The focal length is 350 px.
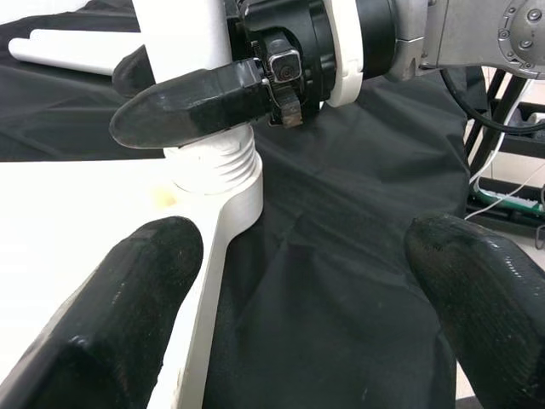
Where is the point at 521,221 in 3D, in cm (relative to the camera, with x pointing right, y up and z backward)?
(64.8, -4.5, -88.8)

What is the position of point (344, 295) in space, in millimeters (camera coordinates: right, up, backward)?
(37, -48, -180)

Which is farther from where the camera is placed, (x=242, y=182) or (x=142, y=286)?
(x=242, y=182)

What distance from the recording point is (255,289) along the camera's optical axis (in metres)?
0.185

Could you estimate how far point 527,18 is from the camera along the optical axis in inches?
5.26

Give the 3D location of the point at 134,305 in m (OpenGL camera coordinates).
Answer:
(-0.025, -0.018, -0.063)

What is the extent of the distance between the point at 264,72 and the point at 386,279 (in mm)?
123

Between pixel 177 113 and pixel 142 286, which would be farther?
pixel 177 113

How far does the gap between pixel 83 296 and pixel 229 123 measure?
0.096 metres

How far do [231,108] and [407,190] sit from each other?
0.494 ft

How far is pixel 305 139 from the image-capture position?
0.934 feet

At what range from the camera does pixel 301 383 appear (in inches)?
5.97

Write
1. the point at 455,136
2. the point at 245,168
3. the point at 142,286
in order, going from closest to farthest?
the point at 142,286, the point at 245,168, the point at 455,136

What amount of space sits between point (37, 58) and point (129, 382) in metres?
0.404

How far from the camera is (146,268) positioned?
0.069 m

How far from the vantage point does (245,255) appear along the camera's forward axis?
0.201 metres

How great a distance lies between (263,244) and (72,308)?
15.1 cm

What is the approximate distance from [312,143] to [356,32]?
144 millimetres

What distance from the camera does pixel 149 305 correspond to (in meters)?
0.067

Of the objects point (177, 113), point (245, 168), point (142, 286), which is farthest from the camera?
point (245, 168)

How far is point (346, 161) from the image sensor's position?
0.262m

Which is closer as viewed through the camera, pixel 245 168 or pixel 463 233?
pixel 463 233

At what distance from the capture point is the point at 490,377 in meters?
0.065
